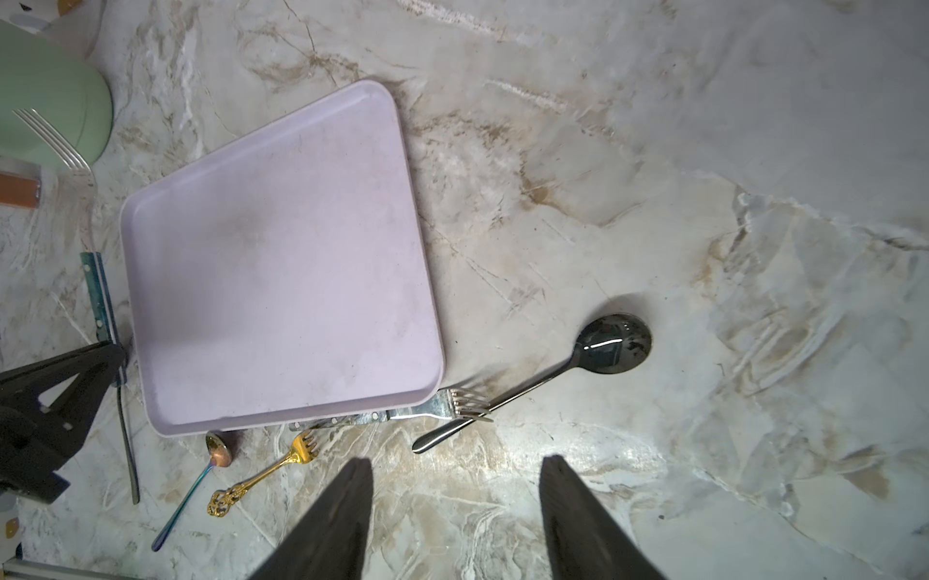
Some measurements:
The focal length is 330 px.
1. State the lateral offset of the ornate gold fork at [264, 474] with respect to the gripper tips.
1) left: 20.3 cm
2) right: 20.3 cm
1
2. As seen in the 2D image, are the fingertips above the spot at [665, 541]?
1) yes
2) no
1
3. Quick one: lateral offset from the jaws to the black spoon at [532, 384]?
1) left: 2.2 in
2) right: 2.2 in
2
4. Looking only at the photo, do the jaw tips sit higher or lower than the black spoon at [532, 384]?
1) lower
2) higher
1
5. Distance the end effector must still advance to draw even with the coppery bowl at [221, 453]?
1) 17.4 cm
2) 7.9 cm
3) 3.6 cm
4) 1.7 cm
1
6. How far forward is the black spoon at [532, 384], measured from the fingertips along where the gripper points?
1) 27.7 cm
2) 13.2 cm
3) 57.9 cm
2
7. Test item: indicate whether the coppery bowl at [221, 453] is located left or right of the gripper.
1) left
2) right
1
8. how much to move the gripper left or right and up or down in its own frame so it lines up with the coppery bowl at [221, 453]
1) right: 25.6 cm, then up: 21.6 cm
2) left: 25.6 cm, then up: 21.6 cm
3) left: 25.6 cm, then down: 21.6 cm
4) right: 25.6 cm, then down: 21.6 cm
3
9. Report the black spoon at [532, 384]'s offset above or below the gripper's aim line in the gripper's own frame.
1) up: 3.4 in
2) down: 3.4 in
2
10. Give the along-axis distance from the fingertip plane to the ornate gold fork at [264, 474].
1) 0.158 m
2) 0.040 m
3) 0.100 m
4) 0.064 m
1
